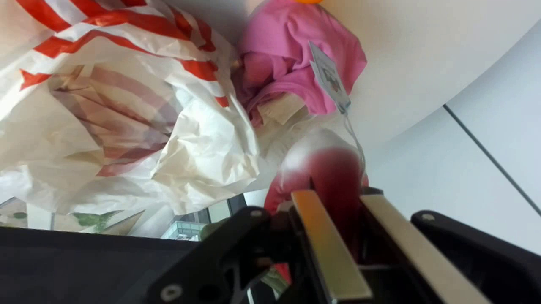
Along the viewing direction, how far away is the crumpled pink cloth seen at (291, 47)? Answer: 39.4 centimeters
Does the gap between the lens and the surface at (446, 224) exceed 20 centimeters? True or false? Answer: false
What distance separates the surface at (169, 140) from the crumpled pink cloth seen at (291, 47)? Answer: 20.4 centimeters
What distance is there between the surface at (318, 27) and the surface at (446, 224)? Answer: 33.2 centimeters
If I'm looking through this camera, how far away is the surface at (318, 27)? Answer: 39.1 centimeters
Could you estimate how far the surface at (448, 39) is from the camera? Answer: 55.4 centimeters
